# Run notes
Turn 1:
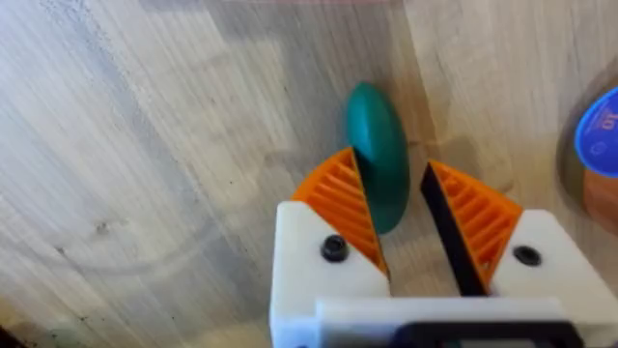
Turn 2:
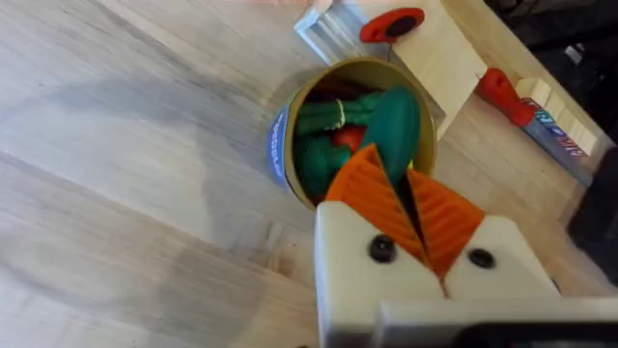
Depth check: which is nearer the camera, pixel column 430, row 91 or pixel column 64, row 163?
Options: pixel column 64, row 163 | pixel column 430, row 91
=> pixel column 64, row 163
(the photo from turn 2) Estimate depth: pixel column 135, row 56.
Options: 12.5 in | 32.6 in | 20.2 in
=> 12.5 in
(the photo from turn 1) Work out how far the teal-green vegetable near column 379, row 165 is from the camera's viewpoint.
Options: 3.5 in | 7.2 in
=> 7.2 in
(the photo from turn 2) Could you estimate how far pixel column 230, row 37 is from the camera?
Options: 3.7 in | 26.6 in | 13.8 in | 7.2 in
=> 13.8 in
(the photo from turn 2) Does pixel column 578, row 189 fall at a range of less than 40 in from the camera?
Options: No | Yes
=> Yes
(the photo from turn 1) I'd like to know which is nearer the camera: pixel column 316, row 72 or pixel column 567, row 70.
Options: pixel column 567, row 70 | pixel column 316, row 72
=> pixel column 316, row 72
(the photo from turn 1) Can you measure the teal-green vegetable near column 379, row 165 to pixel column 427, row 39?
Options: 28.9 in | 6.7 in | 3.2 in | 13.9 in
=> 3.2 in
